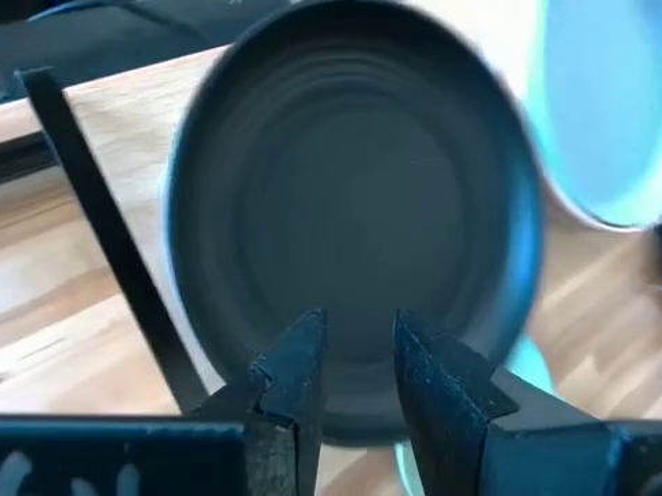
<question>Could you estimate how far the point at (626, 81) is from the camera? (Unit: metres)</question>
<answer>0.303 m</answer>
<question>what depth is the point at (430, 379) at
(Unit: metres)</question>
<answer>0.077 m</answer>
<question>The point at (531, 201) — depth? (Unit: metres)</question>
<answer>0.227 m</answer>
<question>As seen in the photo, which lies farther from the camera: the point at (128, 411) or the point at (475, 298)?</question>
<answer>The point at (128, 411)</answer>
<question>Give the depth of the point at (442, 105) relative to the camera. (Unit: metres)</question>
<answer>0.220 m</answer>
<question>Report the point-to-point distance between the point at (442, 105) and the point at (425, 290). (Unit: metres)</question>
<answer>0.092 m</answer>
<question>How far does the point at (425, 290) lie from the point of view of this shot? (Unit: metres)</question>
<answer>0.228 m</answer>
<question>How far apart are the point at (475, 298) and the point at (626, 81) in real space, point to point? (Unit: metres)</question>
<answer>0.200 m</answer>
